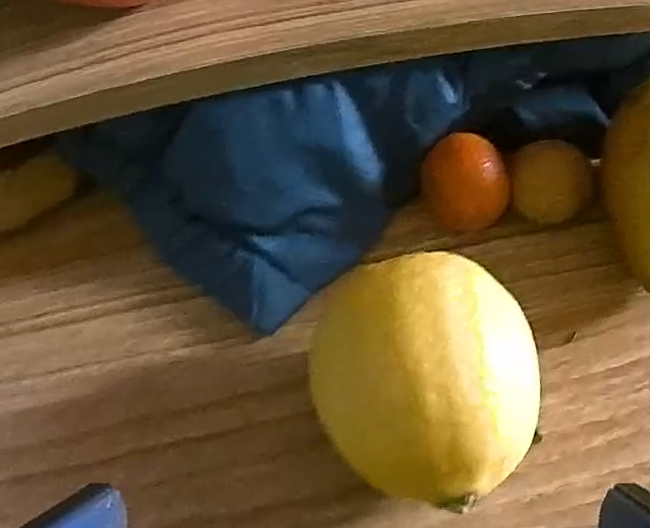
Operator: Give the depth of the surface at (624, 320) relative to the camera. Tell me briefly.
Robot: About 214 millimetres.
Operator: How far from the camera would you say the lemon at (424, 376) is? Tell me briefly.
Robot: Looks like 158 millimetres.
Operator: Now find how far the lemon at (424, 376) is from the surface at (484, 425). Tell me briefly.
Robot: Roughly 17 millimetres.
